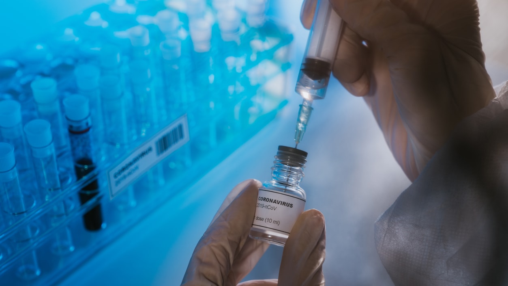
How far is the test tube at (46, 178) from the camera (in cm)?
50.0
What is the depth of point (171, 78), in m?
0.573
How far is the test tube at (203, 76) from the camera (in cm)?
58.2
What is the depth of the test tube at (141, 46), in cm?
55.8
